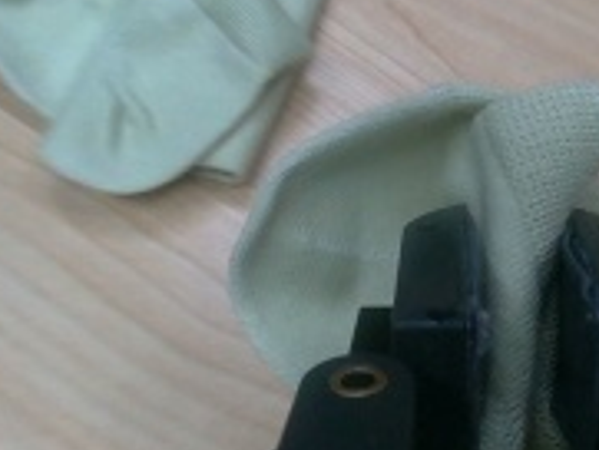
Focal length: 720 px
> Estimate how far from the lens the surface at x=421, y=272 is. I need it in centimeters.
8.3 centimeters
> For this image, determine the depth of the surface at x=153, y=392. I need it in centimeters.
17.1 centimeters
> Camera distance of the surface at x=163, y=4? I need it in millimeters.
200 millimeters
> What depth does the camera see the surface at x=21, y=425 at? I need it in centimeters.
17.2 centimeters
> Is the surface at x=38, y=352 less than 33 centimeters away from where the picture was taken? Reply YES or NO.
YES
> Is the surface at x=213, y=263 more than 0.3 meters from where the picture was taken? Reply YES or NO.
NO
